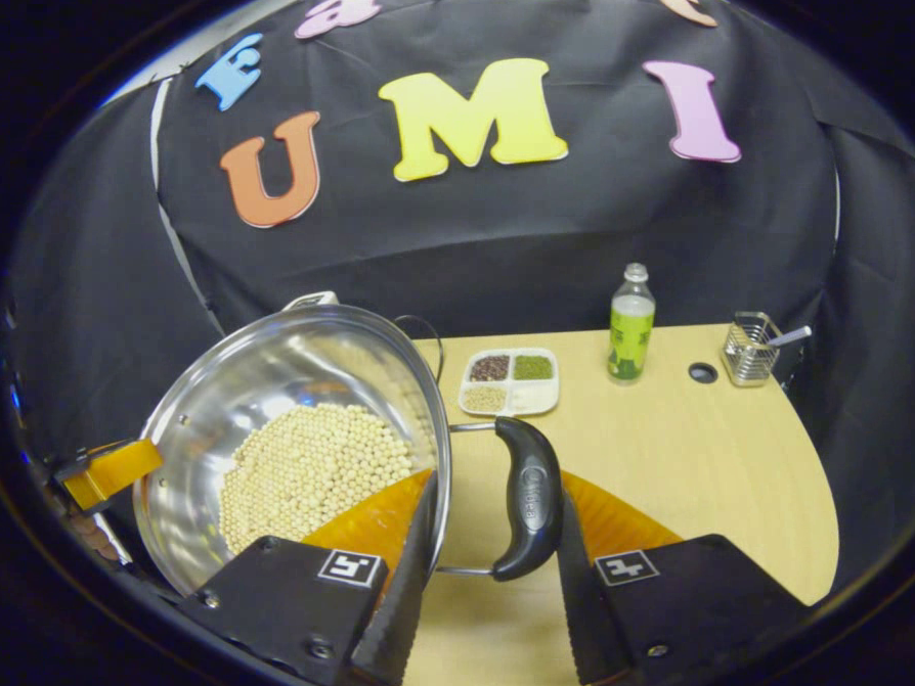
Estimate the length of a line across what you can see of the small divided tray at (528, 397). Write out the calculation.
Actual size ≈ 16.2 cm
Edge pixels: (462, 381), (558, 381)
Size in pixels = 558 - 462 = 96 px
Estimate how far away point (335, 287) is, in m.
0.745
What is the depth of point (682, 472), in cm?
34.8
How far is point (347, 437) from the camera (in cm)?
22.0
